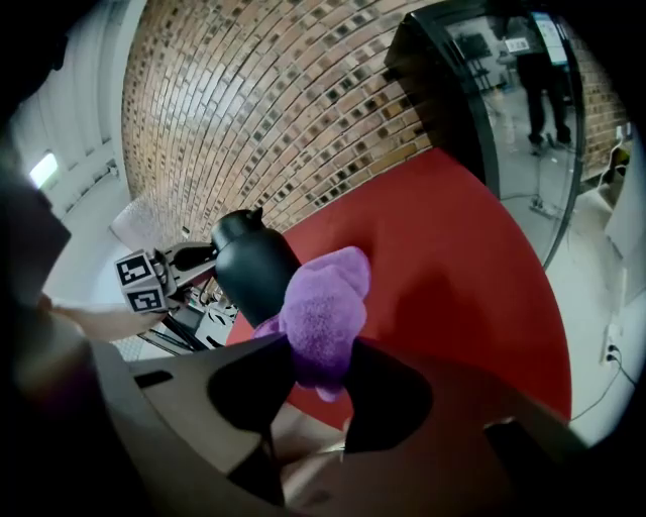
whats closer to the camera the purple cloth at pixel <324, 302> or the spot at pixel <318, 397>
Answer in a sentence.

Of the purple cloth at pixel <324, 302> and the spot at pixel <318, 397>, the lower depth value goes to the purple cloth at pixel <324, 302>.

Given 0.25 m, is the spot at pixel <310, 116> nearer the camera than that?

No

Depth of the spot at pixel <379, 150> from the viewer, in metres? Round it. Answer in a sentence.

The spot at pixel <379, 150> sits 0.57 m from the camera.

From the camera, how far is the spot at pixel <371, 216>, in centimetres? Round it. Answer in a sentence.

Measured from the camera, the spot at pixel <371, 216> is 35 cm away.

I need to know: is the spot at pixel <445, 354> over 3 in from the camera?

Yes

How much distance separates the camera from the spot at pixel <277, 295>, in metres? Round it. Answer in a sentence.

The distance from the camera to the spot at pixel <277, 295> is 0.23 m.

